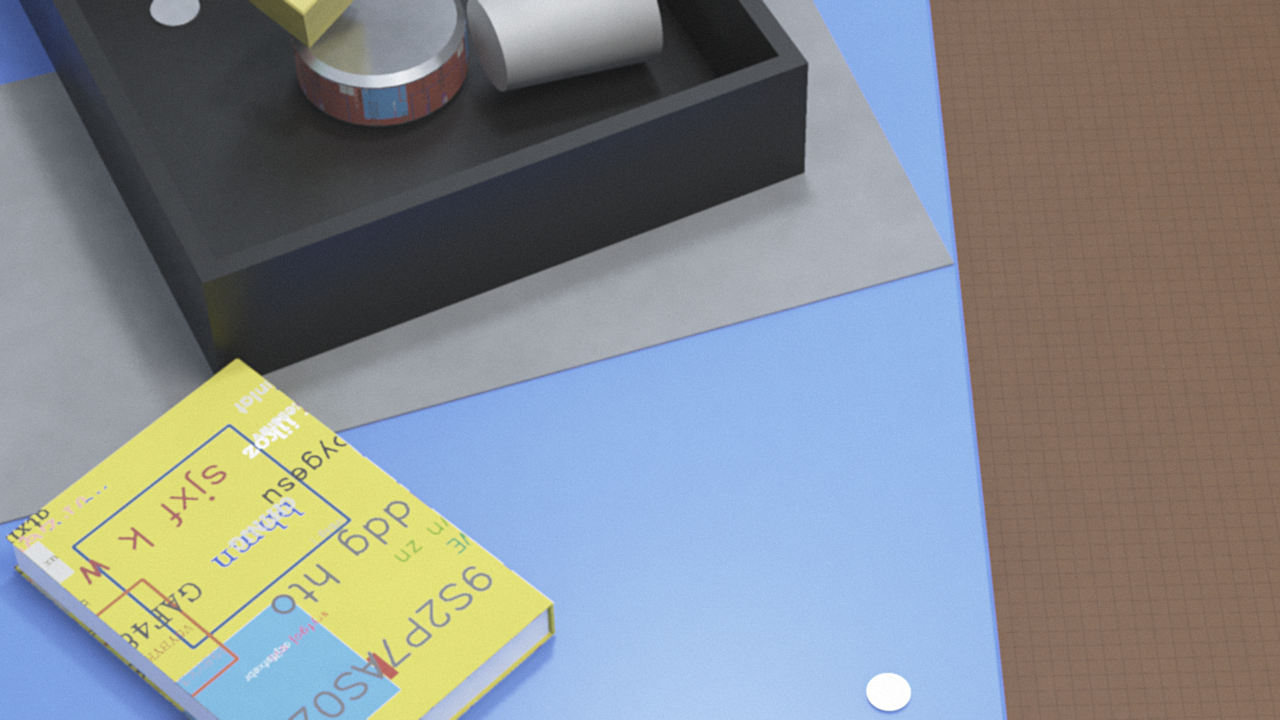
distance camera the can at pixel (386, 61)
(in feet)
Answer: 5.1
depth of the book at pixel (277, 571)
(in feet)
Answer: 4.5
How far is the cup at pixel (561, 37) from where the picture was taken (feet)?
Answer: 5.1
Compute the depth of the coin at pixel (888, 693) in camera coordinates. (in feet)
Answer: 4.5
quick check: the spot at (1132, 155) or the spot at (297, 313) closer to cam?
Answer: spot at (297, 313)
